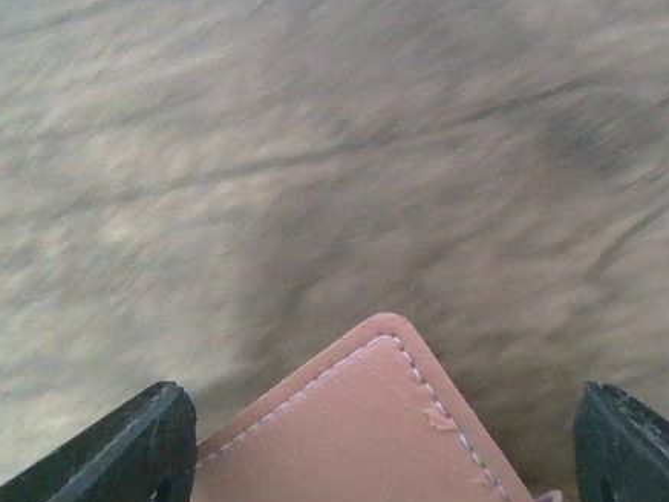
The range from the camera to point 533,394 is 10.1 cm.
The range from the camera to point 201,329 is 11.8 cm.
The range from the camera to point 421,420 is 10.1 cm.
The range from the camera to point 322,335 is 11.1 cm.
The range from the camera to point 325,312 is 11.1 cm.
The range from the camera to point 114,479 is 7.4 cm.
